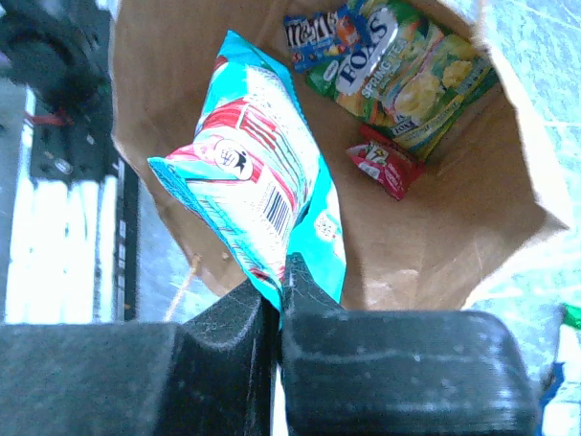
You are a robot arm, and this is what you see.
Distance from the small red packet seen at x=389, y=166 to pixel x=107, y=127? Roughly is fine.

31 cm

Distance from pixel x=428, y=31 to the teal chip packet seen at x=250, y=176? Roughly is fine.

34 cm

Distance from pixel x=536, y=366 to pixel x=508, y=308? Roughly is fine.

7 cm

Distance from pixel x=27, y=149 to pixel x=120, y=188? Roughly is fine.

10 cm

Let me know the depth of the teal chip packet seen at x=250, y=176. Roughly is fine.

12 cm

